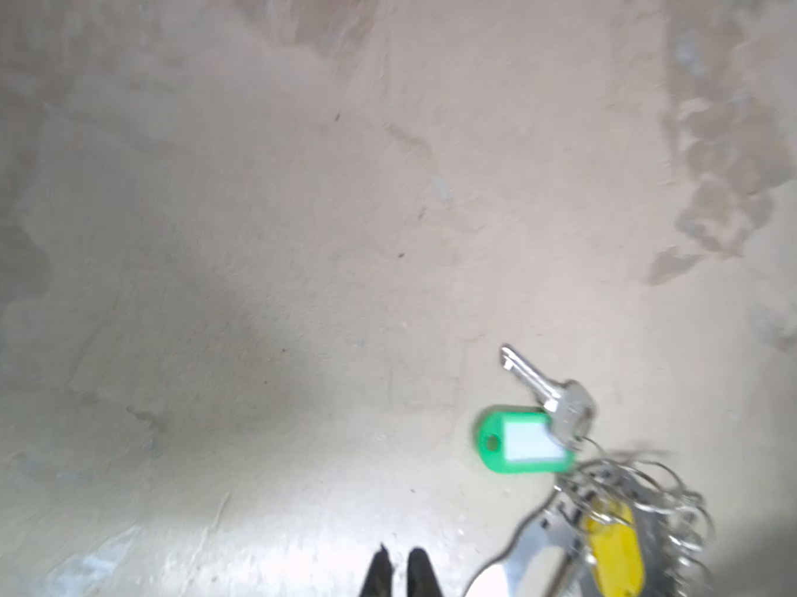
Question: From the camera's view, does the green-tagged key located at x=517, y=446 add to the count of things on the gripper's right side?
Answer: Yes.

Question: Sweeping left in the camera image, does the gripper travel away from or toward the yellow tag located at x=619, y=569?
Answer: Away from.

